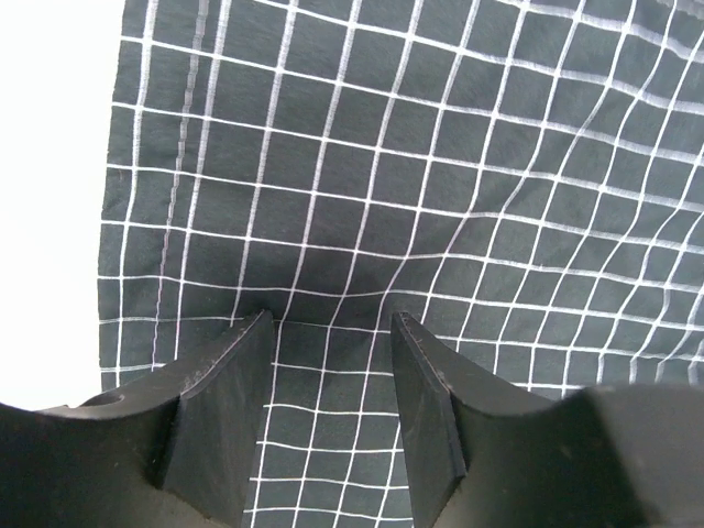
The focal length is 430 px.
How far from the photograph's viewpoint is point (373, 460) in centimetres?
17.5

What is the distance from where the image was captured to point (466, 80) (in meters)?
0.13

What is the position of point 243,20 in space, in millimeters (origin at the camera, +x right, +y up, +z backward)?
(-28, 69, -116)

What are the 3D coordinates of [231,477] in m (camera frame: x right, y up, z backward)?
(-0.026, -0.047, -0.097)

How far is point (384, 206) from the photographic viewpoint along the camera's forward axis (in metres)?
0.14

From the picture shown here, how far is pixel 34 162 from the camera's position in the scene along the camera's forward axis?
11.8 centimetres

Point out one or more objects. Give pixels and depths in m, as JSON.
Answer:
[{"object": "cloth", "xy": [440, 165], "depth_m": 0.140}]

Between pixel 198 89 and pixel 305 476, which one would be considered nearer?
pixel 198 89

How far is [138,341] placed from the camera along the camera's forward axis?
0.463 feet

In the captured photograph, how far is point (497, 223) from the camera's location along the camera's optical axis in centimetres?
15.1

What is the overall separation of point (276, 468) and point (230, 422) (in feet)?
0.27

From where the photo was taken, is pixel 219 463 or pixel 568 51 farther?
pixel 568 51

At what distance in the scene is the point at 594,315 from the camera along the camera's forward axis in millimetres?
175

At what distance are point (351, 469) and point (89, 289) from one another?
118 millimetres

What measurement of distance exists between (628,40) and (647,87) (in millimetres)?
19

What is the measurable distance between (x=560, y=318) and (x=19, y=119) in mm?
193

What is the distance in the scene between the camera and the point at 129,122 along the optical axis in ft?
0.39

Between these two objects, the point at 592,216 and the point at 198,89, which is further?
the point at 592,216
